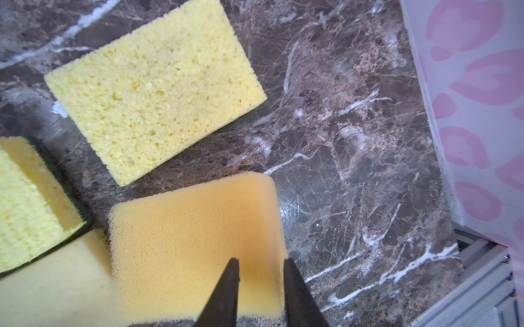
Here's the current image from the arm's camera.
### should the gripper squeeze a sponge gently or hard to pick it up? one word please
gently

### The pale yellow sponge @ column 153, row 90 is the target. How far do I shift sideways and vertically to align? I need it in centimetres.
left by 7.5, up by 7.4

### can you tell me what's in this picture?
several sponges in yellow and orange-ish shades lie on a dark marbled surface, with a pink patterned item at the right and dark gripper tips at the bottom.

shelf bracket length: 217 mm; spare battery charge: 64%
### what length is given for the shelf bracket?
217 mm

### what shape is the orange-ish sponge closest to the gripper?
it's roughly a rectangular block with rounded corners.

